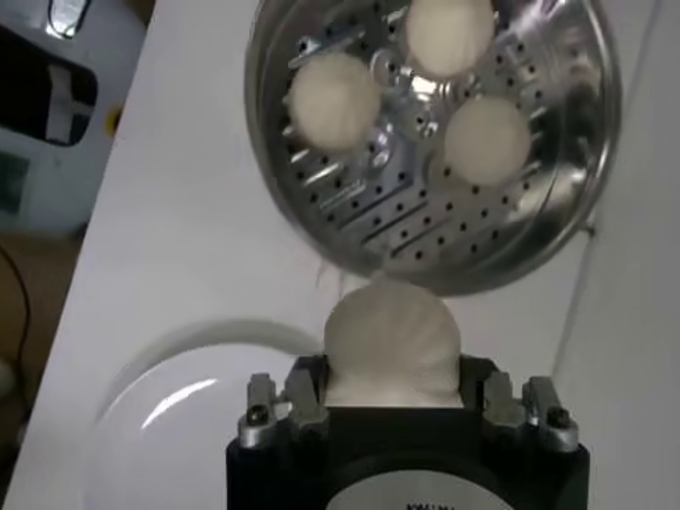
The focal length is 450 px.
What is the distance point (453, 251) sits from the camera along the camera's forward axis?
41.5 centimetres

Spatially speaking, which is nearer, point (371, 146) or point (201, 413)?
point (371, 146)

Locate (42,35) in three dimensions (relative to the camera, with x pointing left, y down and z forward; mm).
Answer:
(609, -450, 969)

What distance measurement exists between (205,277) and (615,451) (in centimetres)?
49.3

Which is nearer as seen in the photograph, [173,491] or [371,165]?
[371,165]

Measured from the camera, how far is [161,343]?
532 millimetres

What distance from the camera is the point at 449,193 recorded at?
0.41 m

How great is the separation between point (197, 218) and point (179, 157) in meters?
0.07

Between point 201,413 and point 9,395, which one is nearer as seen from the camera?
point 201,413

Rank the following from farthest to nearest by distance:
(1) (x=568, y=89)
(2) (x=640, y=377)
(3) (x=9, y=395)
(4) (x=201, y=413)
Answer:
(3) (x=9, y=395)
(4) (x=201, y=413)
(2) (x=640, y=377)
(1) (x=568, y=89)

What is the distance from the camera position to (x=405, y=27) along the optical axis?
392mm

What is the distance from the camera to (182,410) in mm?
527

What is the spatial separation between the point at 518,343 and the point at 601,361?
0.326 ft

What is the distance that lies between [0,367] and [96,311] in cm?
95.8

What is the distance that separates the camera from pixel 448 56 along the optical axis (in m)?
0.38

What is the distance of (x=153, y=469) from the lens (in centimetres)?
52.8

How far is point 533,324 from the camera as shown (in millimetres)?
580

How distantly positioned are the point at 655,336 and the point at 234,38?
572mm

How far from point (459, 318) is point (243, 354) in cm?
26.7

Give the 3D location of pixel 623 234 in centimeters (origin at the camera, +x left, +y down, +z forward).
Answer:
(-37.1, -2.6, 56.5)

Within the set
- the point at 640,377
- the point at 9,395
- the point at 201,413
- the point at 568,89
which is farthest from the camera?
the point at 9,395

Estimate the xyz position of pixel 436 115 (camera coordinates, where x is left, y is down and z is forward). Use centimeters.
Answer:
(-8.8, -12.6, 40.6)

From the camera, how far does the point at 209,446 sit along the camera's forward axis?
53.7 centimetres
